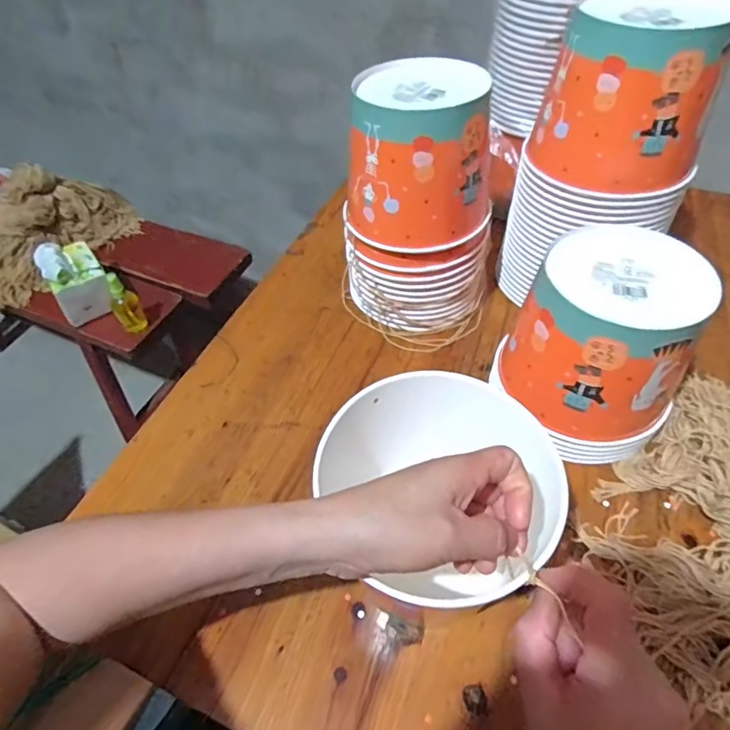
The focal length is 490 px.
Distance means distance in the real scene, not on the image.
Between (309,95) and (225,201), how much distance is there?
1.093 ft

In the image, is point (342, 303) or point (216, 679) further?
point (342, 303)

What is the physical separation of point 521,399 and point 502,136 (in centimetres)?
36.3

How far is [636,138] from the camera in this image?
0.432 metres

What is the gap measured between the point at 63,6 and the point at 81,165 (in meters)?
0.382

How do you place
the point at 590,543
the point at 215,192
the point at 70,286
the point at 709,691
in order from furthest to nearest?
the point at 215,192 > the point at 70,286 > the point at 590,543 > the point at 709,691

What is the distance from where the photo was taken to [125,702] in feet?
2.336

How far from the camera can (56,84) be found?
41.97 inches

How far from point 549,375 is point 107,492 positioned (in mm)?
425

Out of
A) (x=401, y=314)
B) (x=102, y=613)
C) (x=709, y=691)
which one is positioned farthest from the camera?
(x=401, y=314)

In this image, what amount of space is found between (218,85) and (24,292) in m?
0.566

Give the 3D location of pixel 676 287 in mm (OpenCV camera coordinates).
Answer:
(248, -62, 398)

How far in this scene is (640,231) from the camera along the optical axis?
439 millimetres

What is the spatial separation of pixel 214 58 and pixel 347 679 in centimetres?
100.7

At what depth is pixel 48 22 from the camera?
3.070 feet

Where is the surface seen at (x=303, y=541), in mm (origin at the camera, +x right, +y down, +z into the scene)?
(-32, 92, 257)

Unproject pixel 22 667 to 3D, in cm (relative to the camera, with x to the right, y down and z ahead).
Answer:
(-19.4, 17.1, 27.6)

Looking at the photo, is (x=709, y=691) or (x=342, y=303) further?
(x=342, y=303)

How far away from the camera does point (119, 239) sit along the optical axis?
3.586 ft

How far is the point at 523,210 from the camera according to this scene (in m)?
0.569

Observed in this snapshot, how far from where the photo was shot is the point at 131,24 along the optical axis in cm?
89.5

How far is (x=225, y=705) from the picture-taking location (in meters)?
0.366

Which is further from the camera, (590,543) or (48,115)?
(48,115)
